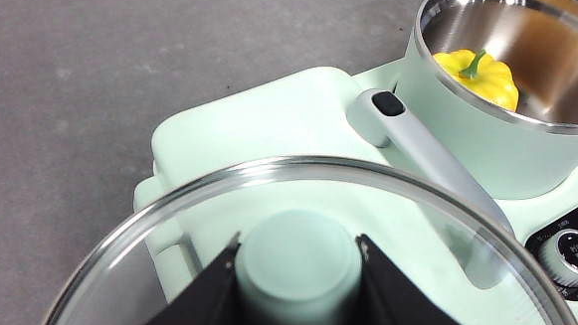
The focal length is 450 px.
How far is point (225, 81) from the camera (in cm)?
46.6
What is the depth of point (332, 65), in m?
0.491
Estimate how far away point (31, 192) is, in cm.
37.3
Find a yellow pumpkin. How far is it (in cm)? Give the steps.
Position in the image: (478, 79)
Edge pixels: (446, 52), (518, 95)
Apparent span = √((518 - 446)² + (95 - 52)²) = 84 px
Actual span ≈ 6.7 cm
Depth = focal length × actual span / apparent span = 450 × 6.7 / 84 = 35.9 cm
